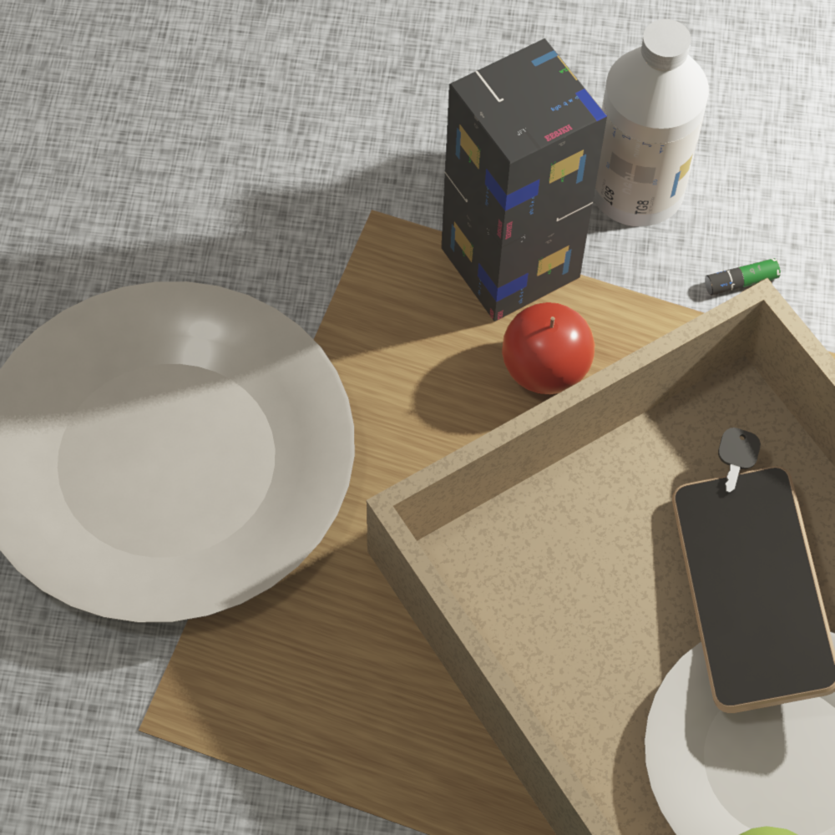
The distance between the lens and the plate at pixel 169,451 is 1.25 metres.
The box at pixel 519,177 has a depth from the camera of 1.16 metres.
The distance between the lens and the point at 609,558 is 1.22 metres.
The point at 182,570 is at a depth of 1.21 metres.
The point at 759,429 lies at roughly 1.27 metres from the camera.
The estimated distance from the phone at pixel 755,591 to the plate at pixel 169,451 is 0.38 metres.
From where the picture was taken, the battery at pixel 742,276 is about 1.31 metres away.
